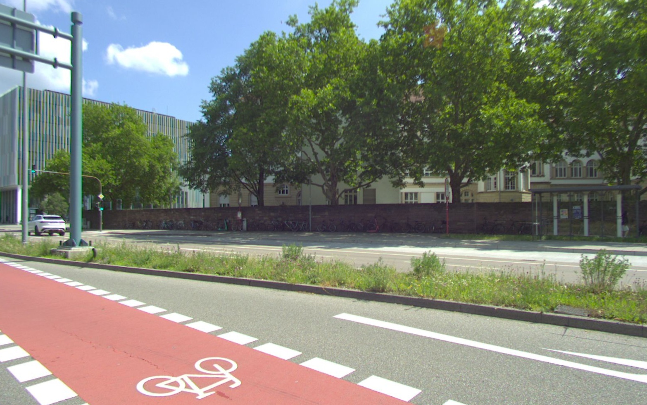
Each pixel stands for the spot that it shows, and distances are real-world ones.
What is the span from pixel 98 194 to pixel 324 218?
29.4 metres

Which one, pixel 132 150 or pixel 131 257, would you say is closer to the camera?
pixel 131 257

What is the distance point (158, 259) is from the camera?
1159cm

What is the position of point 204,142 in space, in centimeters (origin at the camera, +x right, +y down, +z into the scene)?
(-1060, -514, 3659)

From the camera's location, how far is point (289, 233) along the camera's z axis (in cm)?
3397

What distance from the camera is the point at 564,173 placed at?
64750mm

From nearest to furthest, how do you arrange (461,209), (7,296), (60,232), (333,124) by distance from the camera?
(7,296)
(333,124)
(461,209)
(60,232)

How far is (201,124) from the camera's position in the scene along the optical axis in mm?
37139

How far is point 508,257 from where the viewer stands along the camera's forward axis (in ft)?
53.4

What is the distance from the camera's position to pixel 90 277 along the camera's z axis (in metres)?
9.50

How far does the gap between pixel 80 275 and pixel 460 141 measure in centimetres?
2172

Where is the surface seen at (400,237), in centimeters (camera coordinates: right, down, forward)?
(510, 224, 2711)

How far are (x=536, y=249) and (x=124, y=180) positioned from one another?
158 feet

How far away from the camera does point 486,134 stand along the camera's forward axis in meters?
25.8

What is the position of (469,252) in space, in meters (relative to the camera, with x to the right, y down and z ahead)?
(6.46, 2.13, 18.34)

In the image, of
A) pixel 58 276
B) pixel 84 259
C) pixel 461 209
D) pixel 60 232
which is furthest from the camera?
pixel 60 232

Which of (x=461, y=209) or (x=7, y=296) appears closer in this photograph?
(x=7, y=296)

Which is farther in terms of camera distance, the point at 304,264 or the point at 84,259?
the point at 84,259

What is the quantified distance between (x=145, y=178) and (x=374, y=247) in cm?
4755

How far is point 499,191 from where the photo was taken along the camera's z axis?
54974 mm

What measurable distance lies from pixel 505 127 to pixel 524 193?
35.8 meters

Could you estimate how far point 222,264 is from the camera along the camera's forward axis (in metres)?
9.85

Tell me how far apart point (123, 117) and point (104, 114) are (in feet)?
7.19
